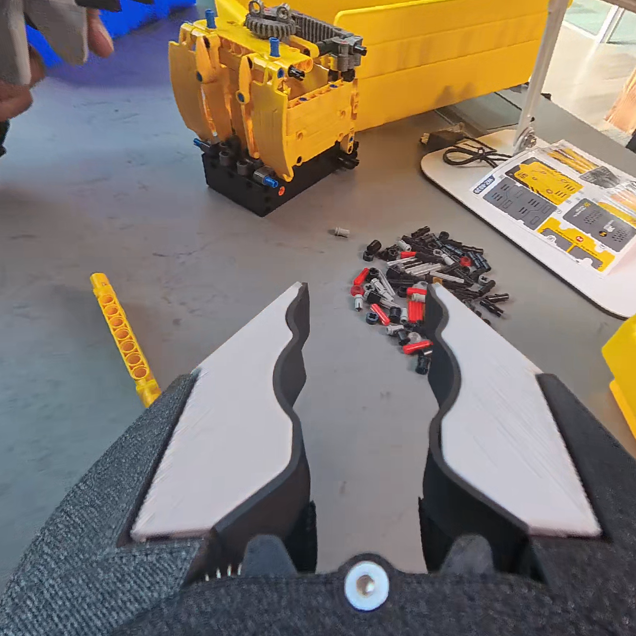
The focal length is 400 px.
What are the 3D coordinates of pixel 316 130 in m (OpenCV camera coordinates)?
(0.002, -0.126, 0.274)

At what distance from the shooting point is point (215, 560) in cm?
6.4

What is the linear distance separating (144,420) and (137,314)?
16.6 cm

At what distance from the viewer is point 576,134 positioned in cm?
42.6

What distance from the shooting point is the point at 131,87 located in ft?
1.317

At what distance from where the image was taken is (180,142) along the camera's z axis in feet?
1.149

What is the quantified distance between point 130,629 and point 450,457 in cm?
5.2

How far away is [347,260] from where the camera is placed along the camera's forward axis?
273mm

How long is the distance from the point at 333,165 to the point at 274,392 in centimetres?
27.9

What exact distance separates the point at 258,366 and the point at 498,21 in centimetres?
41.1

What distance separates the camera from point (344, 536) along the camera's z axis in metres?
0.167

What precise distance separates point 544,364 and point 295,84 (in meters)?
0.253

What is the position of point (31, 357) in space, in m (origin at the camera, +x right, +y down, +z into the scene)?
(-0.137, 0.020, 0.217)

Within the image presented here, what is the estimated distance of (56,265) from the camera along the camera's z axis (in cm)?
25.7

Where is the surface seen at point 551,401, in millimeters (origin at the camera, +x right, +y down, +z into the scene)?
(50, 18, 79)

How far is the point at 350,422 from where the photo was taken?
0.199 metres

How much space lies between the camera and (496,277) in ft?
0.889
